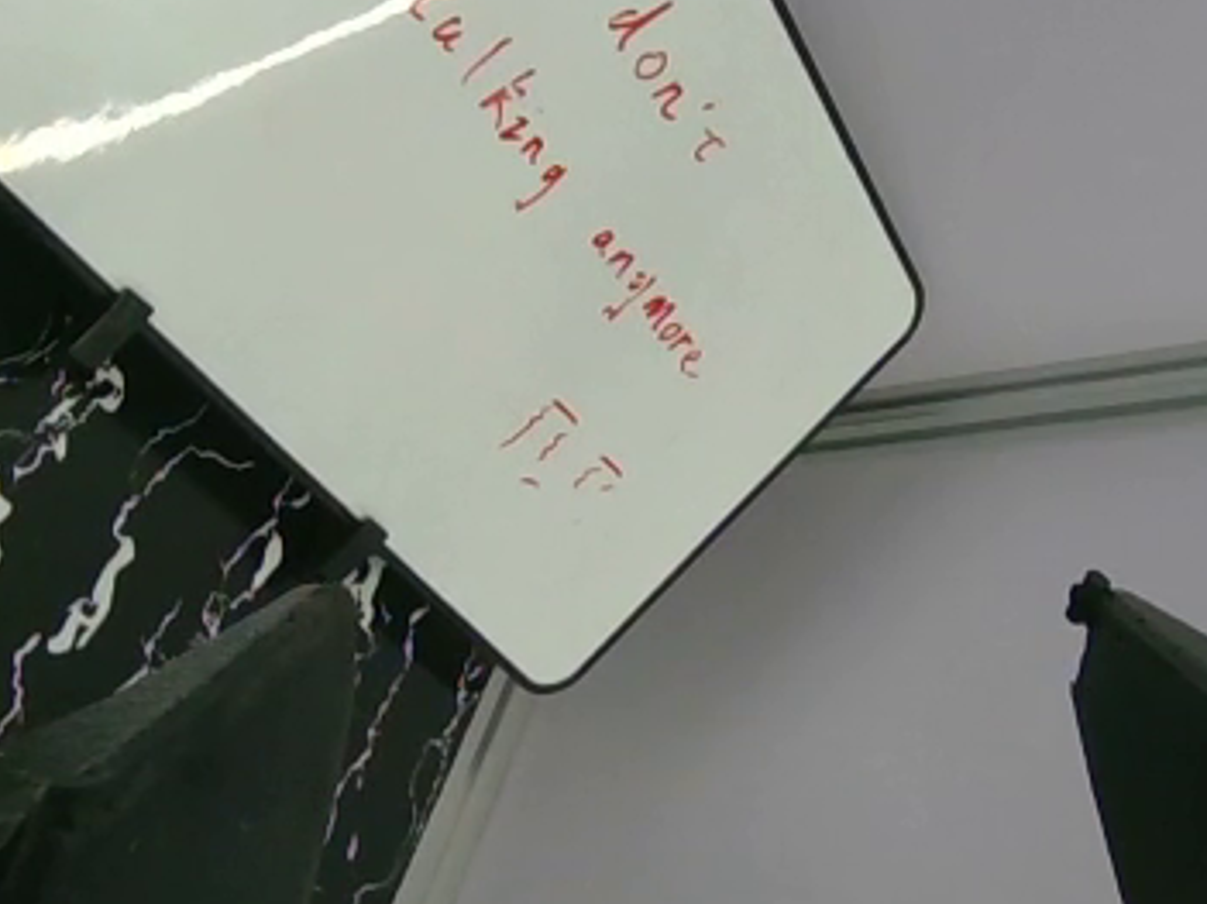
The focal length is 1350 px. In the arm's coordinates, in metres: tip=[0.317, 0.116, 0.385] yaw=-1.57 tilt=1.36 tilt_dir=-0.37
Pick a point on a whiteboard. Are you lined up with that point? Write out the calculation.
Whiteboard: pixel (397, 104)
Where the gripper would land if lowered vertically: left of the picture
Error right in the picture ≈ 0.210 m
Error up in the picture ≈ 0.242 m
Picture right, in the arm's axes = (cos(yaw), sin(yaw)) = (cos(-1.57), sin(-1.57)) = (0.001, -1.000)
Picture up, in the arm's axes = (-sin(yaw), cos(yaw)) = (1.000, 0.001)
Move = error right · picture right + error up · picture up = 0.210 · (0.001, -1.000) + 0.242 · (1.000, 0.001) = (0.242, -0.210) m
New position = tip + move = (0.317, 0.116) + (0.242, -0.210) = (0.559, -0.094) m
Distance to move = √(0.242² + (-0.210)²) = 0.320 m
Lined up (within 0.02 m)? 0.320 ≥ 0.02, so no
